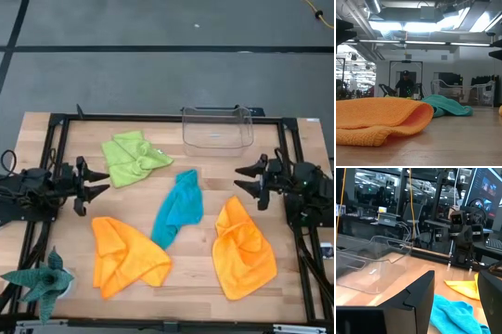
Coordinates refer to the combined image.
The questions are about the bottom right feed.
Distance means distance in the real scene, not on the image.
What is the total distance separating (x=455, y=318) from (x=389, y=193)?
11.377ft

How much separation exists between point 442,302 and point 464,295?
137mm

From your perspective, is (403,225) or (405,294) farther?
(403,225)

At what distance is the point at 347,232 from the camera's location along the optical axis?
3702 mm

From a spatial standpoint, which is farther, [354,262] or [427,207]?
[427,207]

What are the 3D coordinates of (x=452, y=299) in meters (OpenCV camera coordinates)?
(0.102, 0.149, 0.445)

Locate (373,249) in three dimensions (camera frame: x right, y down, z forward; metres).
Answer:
(-0.193, -0.005, 0.690)

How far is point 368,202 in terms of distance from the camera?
360.0cm

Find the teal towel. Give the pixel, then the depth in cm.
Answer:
[454, 315], 33.6 cm

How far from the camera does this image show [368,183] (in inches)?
138.27

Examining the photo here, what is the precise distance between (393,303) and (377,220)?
230.2 cm

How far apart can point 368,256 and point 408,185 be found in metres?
2.807

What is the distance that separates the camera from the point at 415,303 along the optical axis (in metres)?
0.064

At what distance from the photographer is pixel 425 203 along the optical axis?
3061 mm

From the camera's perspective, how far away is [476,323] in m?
0.321

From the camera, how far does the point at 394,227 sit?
6.981 ft

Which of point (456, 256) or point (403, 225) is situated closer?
point (456, 256)

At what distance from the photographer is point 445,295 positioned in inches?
18.25
